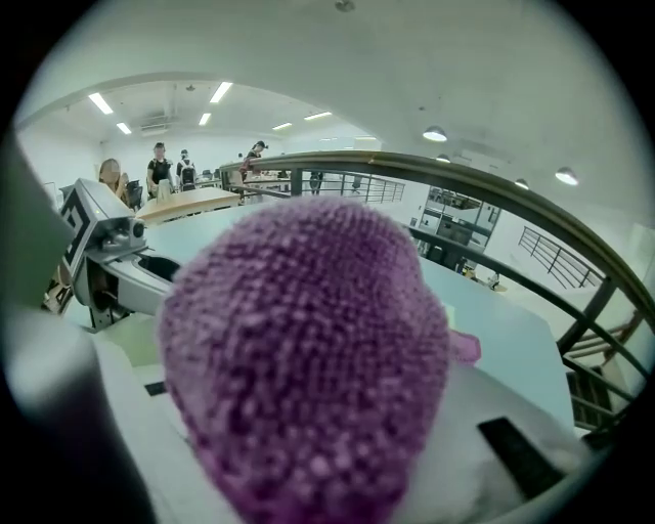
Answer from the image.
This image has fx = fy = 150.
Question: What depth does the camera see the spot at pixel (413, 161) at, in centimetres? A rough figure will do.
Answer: 39

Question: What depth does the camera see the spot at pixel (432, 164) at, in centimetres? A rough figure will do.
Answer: 36

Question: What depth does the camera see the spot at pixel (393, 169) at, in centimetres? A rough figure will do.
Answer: 44

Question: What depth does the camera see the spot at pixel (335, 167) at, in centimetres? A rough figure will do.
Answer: 59

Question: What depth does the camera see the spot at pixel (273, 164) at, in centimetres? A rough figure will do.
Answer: 84

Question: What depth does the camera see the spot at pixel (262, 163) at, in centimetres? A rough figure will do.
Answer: 92

